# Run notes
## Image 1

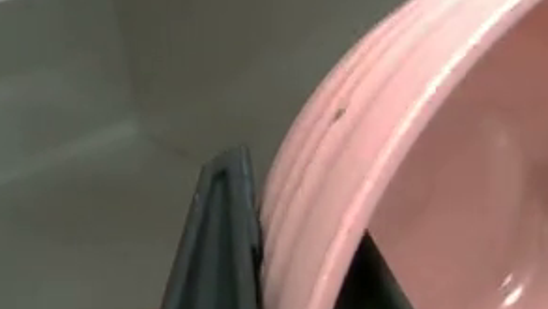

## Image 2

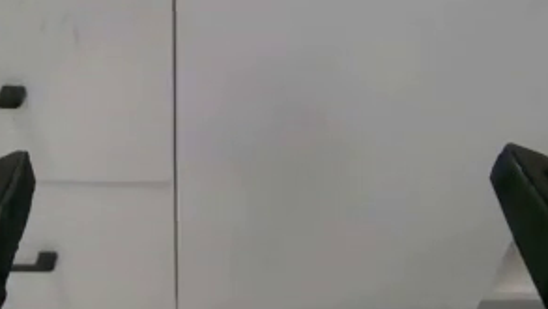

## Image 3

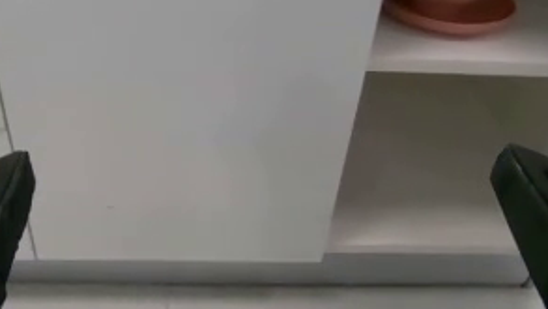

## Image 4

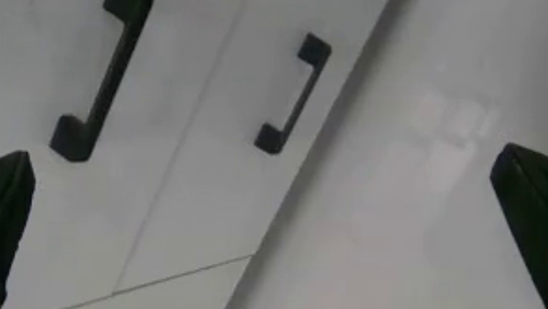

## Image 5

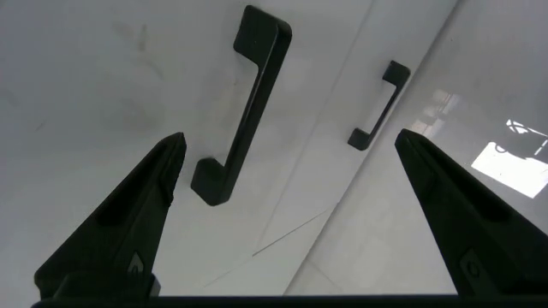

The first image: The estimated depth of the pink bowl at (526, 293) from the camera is 0.173 m.
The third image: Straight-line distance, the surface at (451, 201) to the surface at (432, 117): 0.189 m.
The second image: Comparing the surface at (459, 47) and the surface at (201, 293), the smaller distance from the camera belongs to the surface at (459, 47).
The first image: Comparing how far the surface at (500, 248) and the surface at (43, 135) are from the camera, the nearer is the surface at (500, 248).
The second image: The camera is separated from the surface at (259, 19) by 0.520 m.
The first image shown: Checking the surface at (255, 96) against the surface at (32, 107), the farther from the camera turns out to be the surface at (32, 107).
